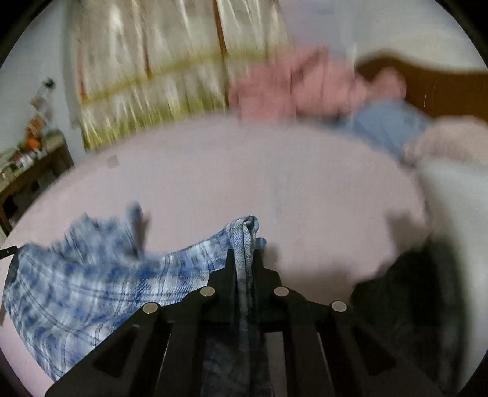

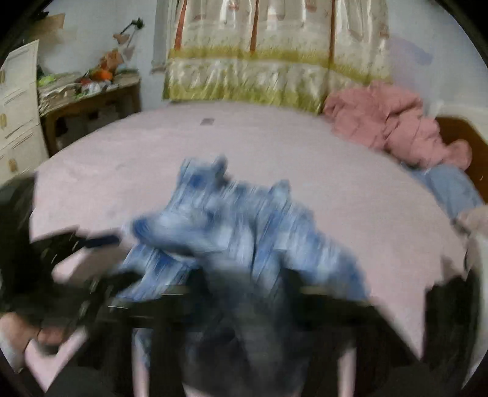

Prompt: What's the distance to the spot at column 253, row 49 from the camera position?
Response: 90.5 cm

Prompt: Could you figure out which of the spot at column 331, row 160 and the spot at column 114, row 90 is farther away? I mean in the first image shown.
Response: The spot at column 114, row 90

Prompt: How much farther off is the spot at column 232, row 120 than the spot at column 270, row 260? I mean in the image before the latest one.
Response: 62.8 cm

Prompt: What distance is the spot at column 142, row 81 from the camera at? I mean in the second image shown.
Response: 124.2 cm

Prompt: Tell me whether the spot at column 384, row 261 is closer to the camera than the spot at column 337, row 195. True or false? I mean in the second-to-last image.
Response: True

